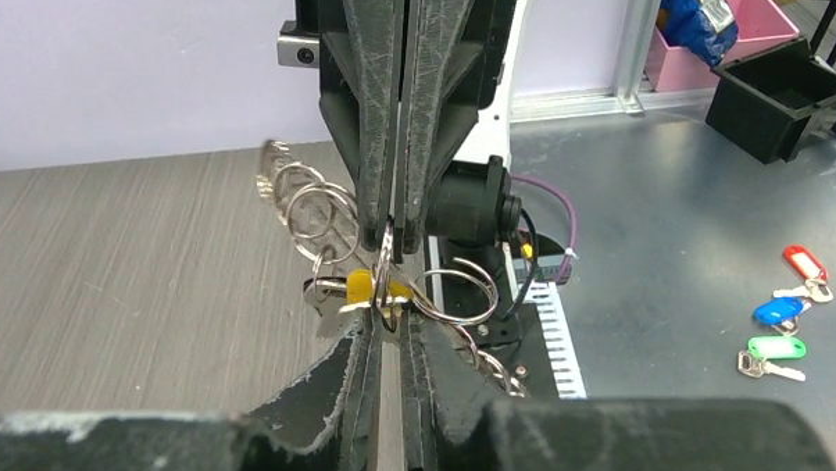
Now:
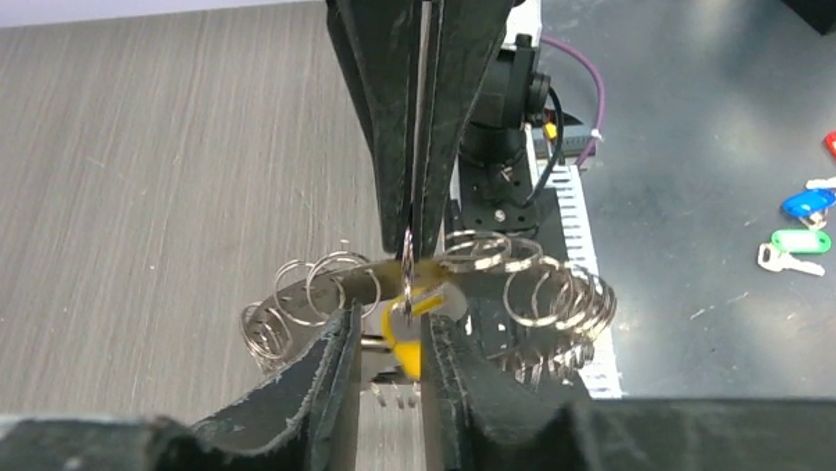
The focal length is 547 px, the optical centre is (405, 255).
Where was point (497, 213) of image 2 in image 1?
[480, 327]
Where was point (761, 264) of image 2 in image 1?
[742, 371]
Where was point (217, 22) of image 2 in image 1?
[219, 162]
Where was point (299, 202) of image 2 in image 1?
[288, 321]
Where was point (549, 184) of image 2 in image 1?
[528, 298]
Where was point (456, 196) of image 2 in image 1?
[439, 306]
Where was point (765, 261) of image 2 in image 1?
[746, 368]
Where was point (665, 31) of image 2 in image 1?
[626, 163]
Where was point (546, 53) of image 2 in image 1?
[518, 184]
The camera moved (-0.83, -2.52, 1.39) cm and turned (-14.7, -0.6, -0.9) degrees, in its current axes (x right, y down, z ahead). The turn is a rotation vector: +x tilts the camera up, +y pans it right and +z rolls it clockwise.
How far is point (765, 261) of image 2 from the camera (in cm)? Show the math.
Same point in image 1: (746, 368)
Lens distortion: small
With the camera's turn undone = (746, 368) rotated by (14.7, 0.6, 0.9) degrees = (746, 232)
Shift in y = 232 - 261 = -29 px
Pixels from centre = 232 - 255 = -23 px
Depth = (focal length * move down - pixels from centre * move ahead) / shift = (547 * (-2.52) - (-23) * 1.39) / (-29) = (-1378.44 - (-31.97)) / (-29) = -1346.47 / (-29) = 46.4 cm
